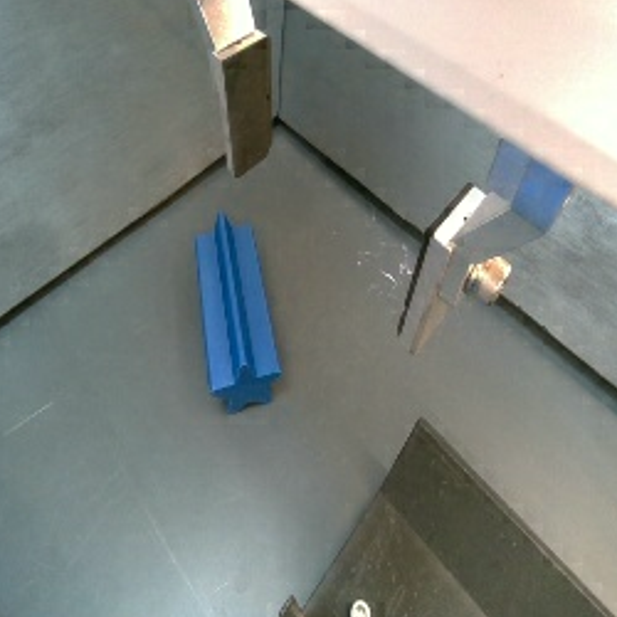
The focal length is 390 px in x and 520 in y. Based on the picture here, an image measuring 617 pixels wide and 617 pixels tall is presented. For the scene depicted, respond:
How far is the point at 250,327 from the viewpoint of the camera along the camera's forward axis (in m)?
0.247

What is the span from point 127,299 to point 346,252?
0.173 m

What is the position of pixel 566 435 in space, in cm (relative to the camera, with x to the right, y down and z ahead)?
(16.5, 6.1, 24.9)

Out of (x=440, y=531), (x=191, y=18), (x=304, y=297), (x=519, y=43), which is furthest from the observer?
(x=191, y=18)

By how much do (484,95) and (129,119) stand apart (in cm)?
31.2

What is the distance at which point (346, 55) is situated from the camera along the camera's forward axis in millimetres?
351

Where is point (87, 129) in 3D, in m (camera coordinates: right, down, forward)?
(-0.172, -0.105, 0.294)

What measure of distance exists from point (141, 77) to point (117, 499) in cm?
24.7

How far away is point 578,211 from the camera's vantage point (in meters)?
0.265

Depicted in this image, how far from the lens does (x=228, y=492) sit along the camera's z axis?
227 millimetres

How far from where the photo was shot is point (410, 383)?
263 millimetres

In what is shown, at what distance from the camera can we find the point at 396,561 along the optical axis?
0.674 ft

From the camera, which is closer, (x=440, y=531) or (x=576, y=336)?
(x=440, y=531)

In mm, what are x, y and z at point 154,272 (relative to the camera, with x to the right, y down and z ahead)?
(-122, -21, 302)

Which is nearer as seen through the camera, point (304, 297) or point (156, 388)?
point (156, 388)

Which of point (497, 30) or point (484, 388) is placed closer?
point (497, 30)

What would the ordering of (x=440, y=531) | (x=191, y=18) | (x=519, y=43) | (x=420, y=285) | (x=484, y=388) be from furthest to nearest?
(x=191, y=18), (x=484, y=388), (x=440, y=531), (x=420, y=285), (x=519, y=43)

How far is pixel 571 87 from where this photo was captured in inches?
2.43

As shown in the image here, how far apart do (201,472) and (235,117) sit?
0.517 ft

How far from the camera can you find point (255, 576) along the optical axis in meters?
0.207

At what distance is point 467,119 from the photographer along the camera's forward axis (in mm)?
300

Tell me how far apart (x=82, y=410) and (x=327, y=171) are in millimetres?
249

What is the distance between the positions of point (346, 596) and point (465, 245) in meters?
0.156
